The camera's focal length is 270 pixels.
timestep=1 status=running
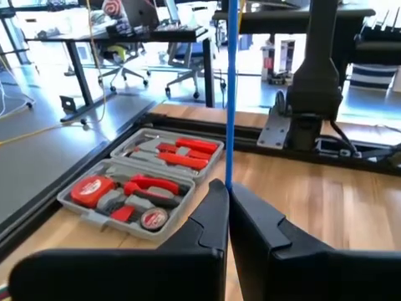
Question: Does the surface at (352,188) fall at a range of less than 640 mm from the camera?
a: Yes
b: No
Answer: a

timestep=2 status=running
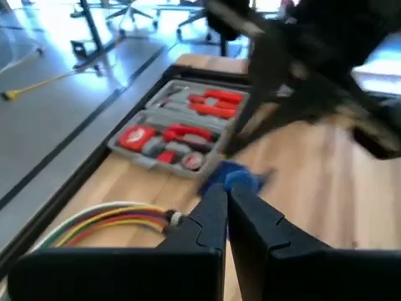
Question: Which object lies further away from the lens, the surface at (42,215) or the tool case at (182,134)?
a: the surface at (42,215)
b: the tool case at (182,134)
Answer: b

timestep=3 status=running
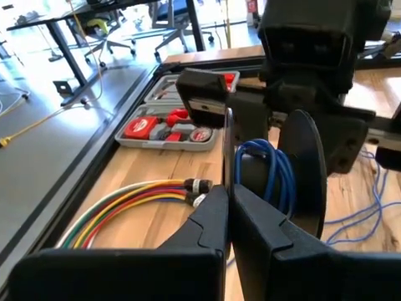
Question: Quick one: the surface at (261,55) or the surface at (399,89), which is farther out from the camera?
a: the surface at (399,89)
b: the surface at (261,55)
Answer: b

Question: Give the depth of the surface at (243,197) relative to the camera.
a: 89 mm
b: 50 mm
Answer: a

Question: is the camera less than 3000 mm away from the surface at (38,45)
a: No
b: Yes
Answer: a

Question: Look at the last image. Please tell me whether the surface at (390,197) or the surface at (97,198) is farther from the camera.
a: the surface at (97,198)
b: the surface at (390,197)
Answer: a

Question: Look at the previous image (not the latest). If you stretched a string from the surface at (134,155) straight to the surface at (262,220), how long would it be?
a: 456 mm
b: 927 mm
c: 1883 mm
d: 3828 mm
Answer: a

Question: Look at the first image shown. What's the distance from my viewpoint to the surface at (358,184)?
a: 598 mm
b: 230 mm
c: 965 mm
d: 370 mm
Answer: d

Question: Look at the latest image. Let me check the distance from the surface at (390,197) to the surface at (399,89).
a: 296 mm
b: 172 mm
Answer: a

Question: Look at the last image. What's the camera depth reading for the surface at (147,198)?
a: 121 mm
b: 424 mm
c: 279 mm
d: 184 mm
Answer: b

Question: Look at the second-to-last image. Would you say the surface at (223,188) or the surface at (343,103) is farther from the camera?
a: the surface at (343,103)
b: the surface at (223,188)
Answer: a

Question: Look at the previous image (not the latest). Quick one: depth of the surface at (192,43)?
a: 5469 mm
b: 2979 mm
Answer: b

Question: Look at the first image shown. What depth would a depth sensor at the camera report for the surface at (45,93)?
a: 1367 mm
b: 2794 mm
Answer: b

